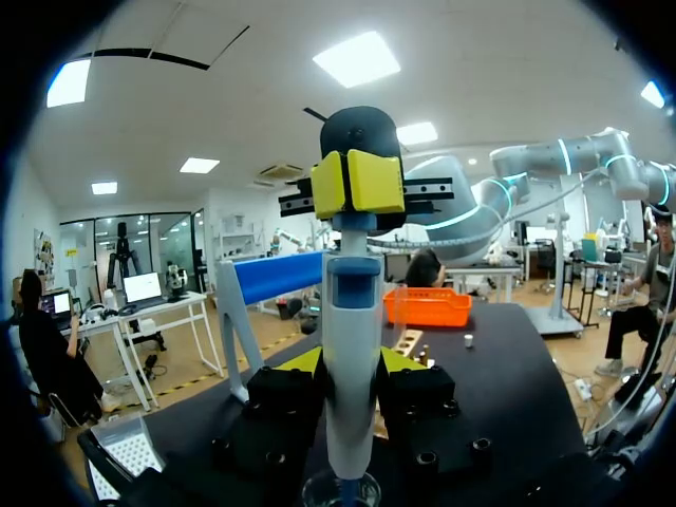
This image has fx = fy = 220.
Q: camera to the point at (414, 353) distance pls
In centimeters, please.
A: roughly 49.7 centimeters
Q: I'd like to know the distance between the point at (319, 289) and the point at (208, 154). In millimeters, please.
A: roughly 2718 millimeters
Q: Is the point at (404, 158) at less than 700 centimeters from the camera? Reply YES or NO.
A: YES
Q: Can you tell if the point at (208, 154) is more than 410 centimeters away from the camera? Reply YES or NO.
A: NO
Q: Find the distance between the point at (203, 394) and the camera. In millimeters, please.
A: roughly 343 millimeters
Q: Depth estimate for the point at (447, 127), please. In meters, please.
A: roughly 2.598 meters
